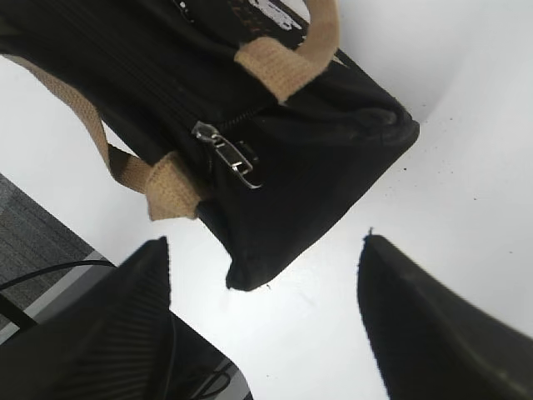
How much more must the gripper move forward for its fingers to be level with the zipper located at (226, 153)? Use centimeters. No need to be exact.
6

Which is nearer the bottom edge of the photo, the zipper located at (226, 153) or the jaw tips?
The jaw tips.

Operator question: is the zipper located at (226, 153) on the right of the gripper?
No.

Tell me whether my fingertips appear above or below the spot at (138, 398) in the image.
Above.

